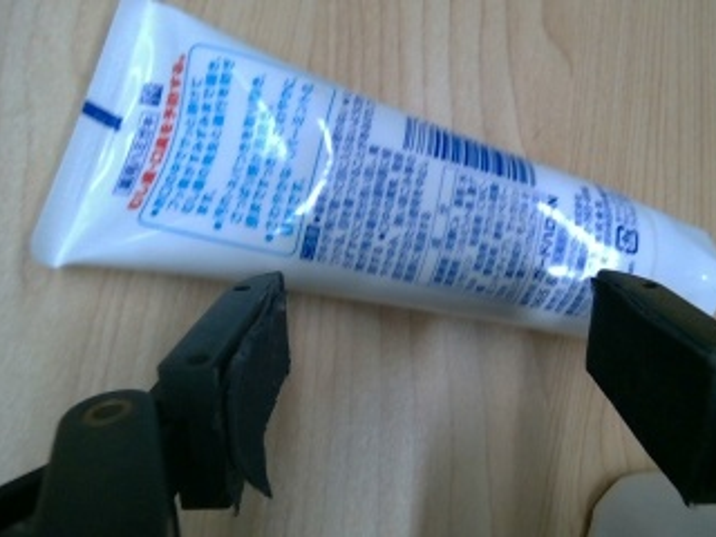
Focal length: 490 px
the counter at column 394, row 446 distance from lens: 12.8 centimetres
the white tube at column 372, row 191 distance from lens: 10.8 centimetres
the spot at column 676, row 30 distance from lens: 17.3 centimetres
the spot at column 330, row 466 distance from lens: 12.3 centimetres
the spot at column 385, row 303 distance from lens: 12.2 centimetres
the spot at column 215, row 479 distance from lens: 6.9 centimetres
